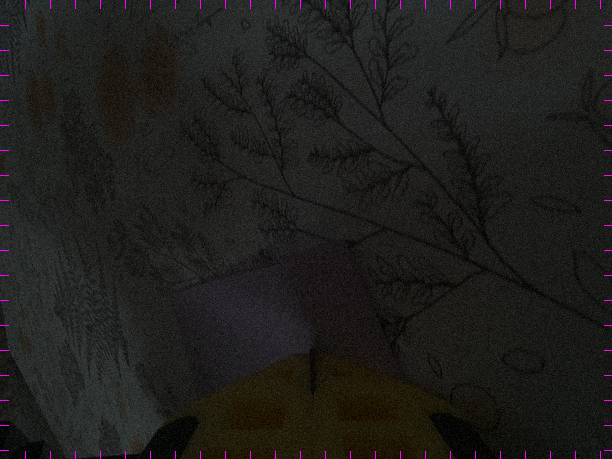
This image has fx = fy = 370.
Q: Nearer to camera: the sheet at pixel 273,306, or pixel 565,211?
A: Pixel 565,211.
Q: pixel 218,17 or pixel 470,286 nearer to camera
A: Pixel 470,286.
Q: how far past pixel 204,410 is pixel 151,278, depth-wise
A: 96 mm.
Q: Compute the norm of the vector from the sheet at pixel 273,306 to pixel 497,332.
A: 57 mm.
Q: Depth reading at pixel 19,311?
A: 434 mm.
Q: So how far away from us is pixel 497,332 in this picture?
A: 64 mm.
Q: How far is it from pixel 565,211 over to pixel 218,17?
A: 99 mm.
